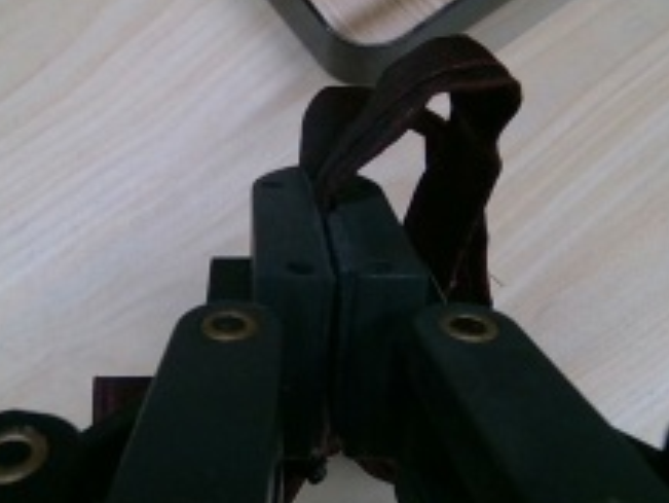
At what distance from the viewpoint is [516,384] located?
7.1cm

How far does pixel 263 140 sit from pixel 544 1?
11.6 centimetres

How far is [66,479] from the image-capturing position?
0.06m

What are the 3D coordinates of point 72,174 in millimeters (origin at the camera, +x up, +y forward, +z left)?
(27, 230, 94)

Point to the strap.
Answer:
(430, 112)

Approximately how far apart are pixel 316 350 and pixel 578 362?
158mm

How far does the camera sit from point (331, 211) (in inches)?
4.27

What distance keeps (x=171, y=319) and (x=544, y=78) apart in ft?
0.51

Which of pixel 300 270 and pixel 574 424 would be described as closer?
pixel 574 424

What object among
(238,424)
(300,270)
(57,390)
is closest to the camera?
(238,424)

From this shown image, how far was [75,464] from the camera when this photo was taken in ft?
0.19

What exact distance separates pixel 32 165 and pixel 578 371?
0.649 ft

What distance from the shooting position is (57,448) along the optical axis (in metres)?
0.06

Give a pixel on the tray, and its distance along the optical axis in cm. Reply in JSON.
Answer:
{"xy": [337, 38], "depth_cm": 21.3}

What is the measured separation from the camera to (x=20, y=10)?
24.3cm

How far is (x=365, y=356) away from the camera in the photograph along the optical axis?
8.9cm

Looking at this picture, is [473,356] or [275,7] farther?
[275,7]

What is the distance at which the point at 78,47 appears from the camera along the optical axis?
0.24m

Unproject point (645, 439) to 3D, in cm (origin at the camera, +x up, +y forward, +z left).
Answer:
(-5.8, 21.9, -9.5)
